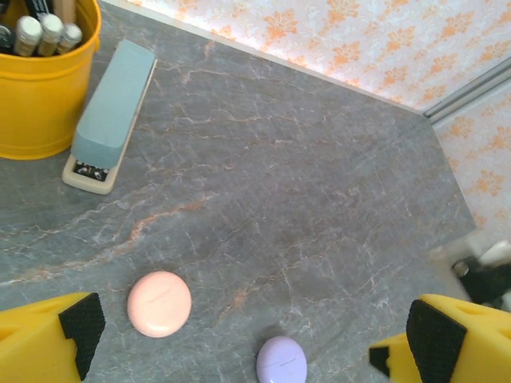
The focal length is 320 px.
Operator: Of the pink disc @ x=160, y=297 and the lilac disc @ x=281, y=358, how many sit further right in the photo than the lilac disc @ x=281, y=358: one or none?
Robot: none
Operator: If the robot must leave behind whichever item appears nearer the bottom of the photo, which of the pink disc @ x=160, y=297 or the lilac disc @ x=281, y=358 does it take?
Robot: the pink disc
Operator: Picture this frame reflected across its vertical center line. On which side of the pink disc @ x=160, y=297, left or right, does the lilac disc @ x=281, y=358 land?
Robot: left
